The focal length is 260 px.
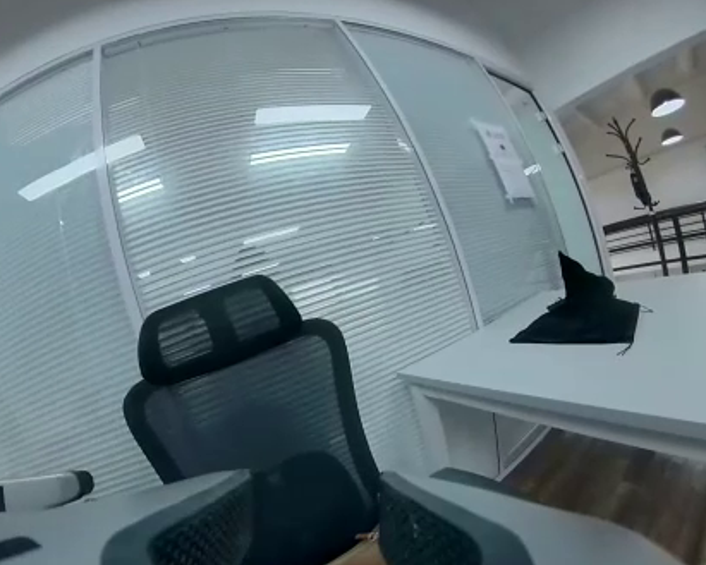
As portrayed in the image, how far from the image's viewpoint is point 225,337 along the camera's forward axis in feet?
1.667

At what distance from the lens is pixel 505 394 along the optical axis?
1.537 feet

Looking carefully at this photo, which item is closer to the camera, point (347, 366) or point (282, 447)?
point (282, 447)

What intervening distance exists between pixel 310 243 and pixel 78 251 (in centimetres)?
67.6

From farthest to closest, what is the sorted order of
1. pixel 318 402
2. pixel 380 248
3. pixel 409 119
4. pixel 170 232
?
pixel 409 119 > pixel 380 248 > pixel 170 232 > pixel 318 402

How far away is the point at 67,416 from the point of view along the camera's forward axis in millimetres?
371

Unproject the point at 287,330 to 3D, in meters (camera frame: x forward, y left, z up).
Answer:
(0.552, 0.143, -0.104)

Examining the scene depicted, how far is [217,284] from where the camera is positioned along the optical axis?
0.640 meters

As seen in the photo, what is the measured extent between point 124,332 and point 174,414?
0.280m

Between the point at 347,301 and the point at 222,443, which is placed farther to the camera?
the point at 347,301

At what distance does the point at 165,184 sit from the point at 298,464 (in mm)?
829

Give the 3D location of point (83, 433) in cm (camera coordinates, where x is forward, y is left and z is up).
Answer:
(37.9, 70.5, -36.4)

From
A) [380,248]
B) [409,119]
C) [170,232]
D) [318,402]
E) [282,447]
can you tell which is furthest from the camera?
[409,119]

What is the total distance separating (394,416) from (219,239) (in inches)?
30.20

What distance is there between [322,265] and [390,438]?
1.979 feet

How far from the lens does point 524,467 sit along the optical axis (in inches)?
39.21

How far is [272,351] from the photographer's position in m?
0.552

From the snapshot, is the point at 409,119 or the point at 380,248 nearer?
the point at 380,248

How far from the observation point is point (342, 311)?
0.776 m

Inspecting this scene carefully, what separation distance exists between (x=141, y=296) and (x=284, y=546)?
0.715 m

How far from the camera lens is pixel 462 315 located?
0.990 meters

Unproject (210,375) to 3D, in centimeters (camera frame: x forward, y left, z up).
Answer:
(48.4, 31.0, -19.5)

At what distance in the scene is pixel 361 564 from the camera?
244 millimetres
